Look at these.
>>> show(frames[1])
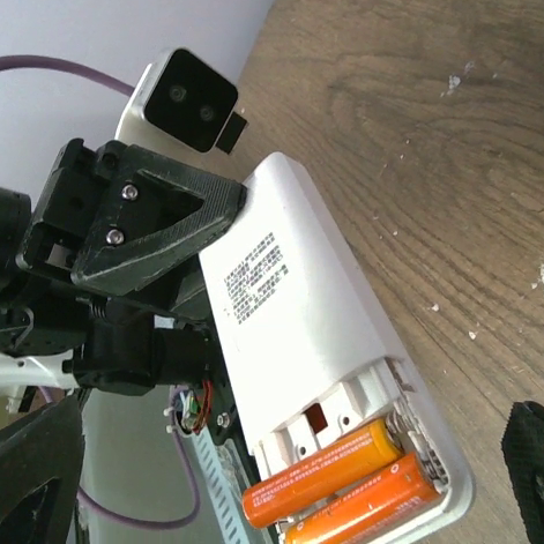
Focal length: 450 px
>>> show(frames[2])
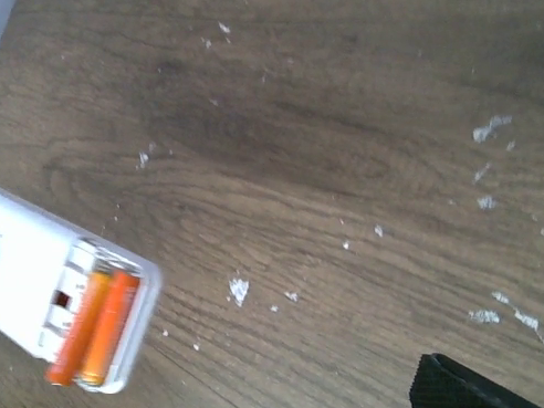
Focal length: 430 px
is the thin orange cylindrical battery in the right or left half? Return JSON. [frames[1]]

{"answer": "right"}

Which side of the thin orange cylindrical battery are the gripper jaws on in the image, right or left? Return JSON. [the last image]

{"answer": "right"}

